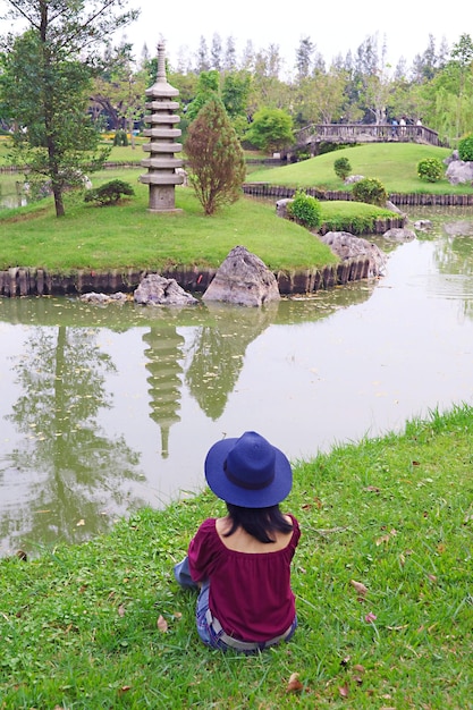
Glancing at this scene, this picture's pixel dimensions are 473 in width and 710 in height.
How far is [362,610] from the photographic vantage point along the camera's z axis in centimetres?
368

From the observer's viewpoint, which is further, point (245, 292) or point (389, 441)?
point (245, 292)

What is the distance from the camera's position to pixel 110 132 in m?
59.7

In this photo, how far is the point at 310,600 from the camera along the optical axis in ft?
12.4

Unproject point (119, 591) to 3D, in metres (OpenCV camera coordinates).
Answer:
(-0.61, 1.24, 3.97)

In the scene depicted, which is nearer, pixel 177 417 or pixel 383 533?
pixel 383 533

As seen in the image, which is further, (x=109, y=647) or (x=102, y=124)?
(x=102, y=124)

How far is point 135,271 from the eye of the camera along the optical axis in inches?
527

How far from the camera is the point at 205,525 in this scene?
3.48 m

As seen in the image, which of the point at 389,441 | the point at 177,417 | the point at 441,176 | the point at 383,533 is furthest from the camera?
the point at 441,176

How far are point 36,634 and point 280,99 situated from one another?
63769 millimetres

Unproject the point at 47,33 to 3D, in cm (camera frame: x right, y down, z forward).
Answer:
(-412, -699, 1648)

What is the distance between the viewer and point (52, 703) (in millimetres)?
2994

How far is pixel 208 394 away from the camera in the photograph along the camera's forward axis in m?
8.36

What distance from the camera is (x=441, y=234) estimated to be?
2223 centimetres

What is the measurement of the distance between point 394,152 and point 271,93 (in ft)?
91.6

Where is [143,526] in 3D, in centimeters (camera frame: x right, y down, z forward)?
(-60, 111, 488)

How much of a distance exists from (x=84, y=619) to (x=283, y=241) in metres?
12.4

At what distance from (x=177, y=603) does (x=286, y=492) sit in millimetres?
984

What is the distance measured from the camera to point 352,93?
74500mm

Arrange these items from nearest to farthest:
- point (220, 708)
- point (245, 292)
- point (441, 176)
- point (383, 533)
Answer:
point (220, 708), point (383, 533), point (245, 292), point (441, 176)

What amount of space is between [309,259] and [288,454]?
27.0 ft

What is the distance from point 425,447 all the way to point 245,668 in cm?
313
